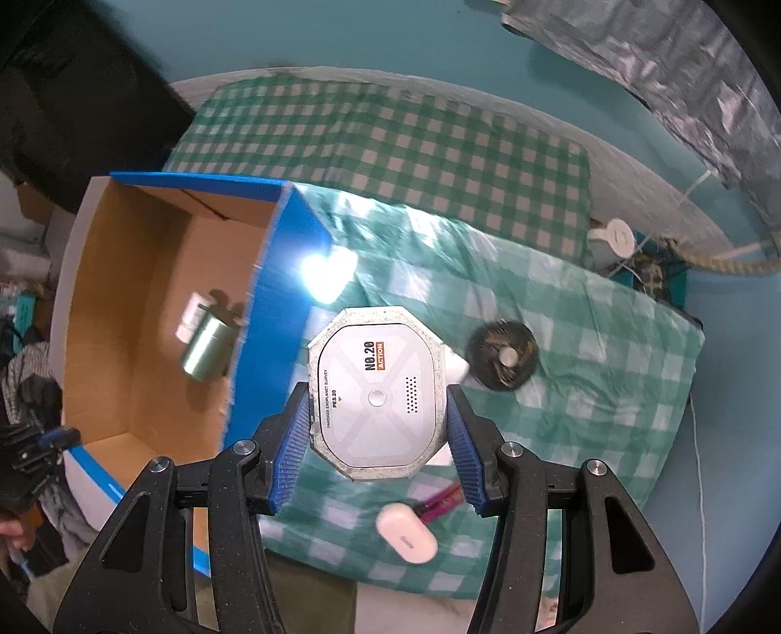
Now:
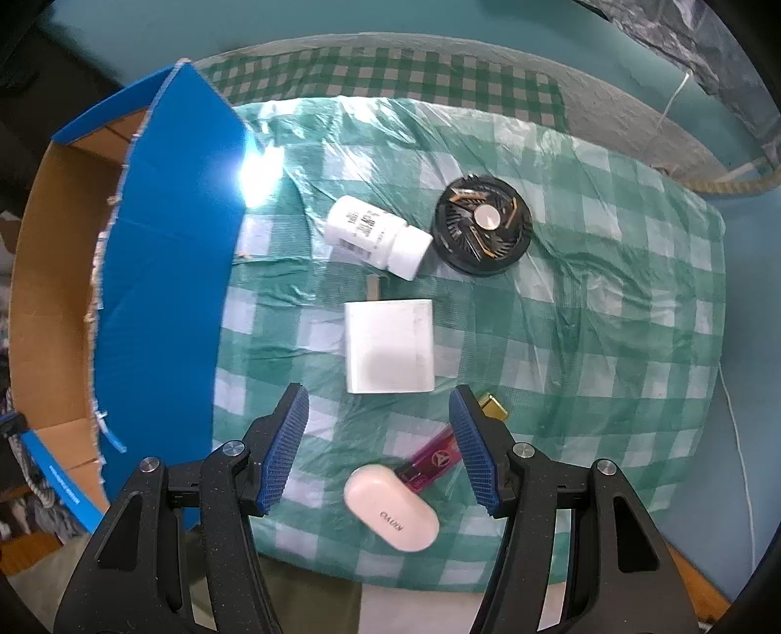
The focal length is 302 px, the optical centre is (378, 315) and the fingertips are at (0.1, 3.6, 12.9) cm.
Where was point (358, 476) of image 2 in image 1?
[387, 510]
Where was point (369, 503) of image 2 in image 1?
[393, 529]
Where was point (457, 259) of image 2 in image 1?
[481, 377]
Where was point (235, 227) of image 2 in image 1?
[309, 319]
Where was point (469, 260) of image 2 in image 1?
[489, 380]
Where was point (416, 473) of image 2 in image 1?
[427, 511]
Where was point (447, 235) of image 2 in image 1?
[477, 359]
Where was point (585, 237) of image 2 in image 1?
[576, 362]
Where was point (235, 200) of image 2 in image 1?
[309, 293]
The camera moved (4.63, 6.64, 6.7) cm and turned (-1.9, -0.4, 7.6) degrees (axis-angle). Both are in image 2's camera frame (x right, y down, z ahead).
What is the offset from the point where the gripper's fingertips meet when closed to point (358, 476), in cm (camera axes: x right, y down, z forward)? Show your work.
Match in image 1: (387, 510)
Lens distortion: too large to triangulate
Depth by eye ≈ 16.8 cm
Right of the camera ≈ -1.2 cm
Down from the camera ≈ 10.1 cm
From the fingertips = (right, down, depth) - fingertips = (-1.2, 10.1, 16.8) - (0.1, 3.6, 12.9) = (-1.3, 6.5, 3.9) cm
Would the fingertips close on that exact spot? no
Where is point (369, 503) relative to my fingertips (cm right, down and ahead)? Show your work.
Match in image 1: (393, 529)
Lens distortion: too large to triangulate
Depth by eye ≈ 15.9 cm
Right of the camera ≈ -0.6 cm
Down from the camera ≈ 11.5 cm
From the fingertips = (right, down, depth) - fingertips = (-0.6, 11.5, 15.9) - (0.1, 3.6, 12.9) = (-0.7, 7.9, 3.0) cm
Would the fingertips close on that exact spot? no
